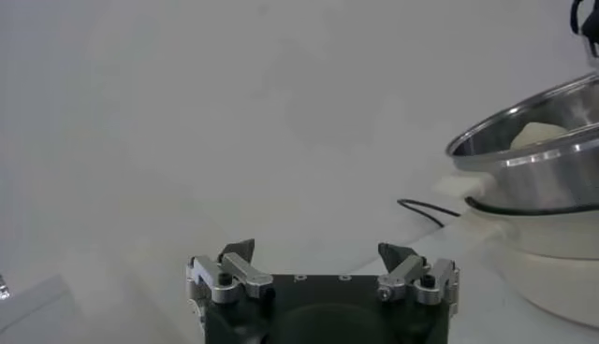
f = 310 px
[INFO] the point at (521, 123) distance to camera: 46.8 cm
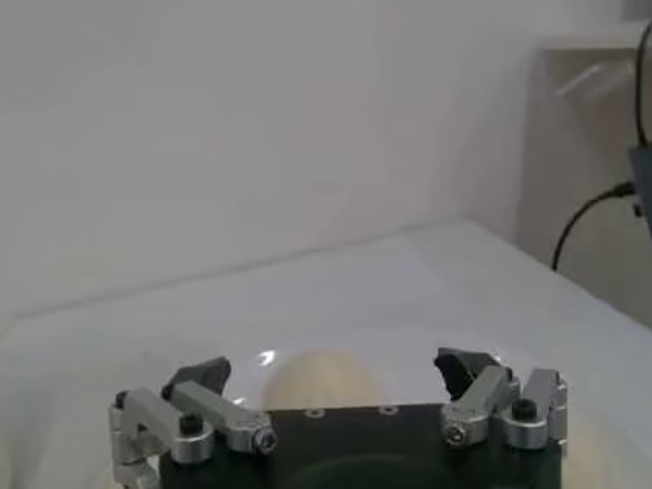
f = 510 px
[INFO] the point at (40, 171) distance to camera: 55.5 cm
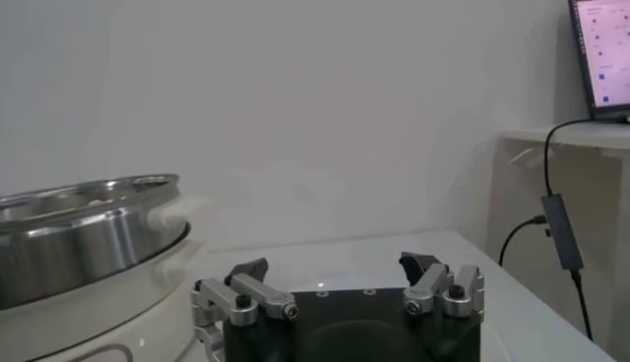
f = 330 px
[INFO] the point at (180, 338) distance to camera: 39.8 cm
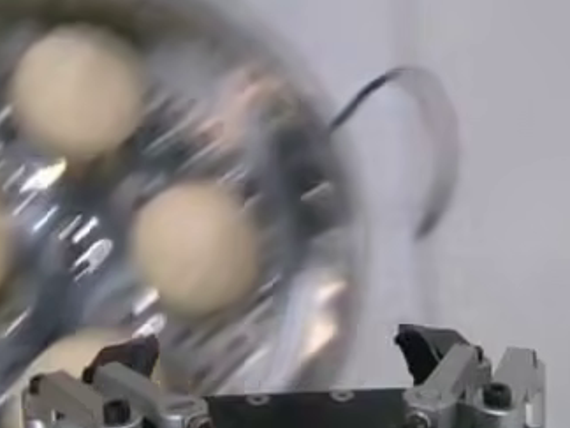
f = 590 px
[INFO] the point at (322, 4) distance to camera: 63.2 cm
